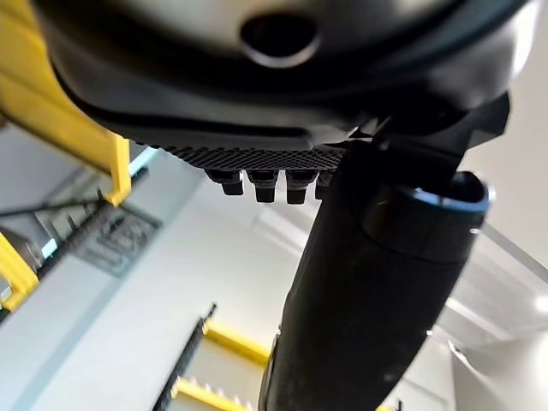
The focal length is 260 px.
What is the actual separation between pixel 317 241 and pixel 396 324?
34 mm

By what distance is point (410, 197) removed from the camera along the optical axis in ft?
0.210

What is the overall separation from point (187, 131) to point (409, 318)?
8.0cm

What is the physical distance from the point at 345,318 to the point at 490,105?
0.067m

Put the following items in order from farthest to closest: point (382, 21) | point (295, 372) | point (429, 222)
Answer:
point (295, 372), point (429, 222), point (382, 21)

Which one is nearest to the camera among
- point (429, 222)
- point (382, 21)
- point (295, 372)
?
point (382, 21)

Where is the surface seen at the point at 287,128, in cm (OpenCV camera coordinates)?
(0.0, -2.0, 6.0)

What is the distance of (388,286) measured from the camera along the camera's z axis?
74mm

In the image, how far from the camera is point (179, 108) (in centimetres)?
5.6

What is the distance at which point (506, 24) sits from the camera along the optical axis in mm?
41

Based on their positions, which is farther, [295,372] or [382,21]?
[295,372]

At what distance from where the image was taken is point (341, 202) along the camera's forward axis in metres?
0.073

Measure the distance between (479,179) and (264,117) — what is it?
60mm

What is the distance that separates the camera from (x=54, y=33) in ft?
0.143

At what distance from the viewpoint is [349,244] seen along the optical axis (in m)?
0.072

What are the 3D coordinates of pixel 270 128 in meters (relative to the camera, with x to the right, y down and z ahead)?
(-0.004, -0.020, 0.060)

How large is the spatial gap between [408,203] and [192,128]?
56 millimetres

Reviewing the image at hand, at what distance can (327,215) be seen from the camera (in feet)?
0.253

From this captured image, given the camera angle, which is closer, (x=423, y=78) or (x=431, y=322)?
(x=423, y=78)

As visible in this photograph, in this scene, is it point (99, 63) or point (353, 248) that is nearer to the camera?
point (99, 63)

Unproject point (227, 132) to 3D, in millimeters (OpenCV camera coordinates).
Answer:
(-14, -20, 62)

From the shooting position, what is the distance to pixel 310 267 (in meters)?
0.083
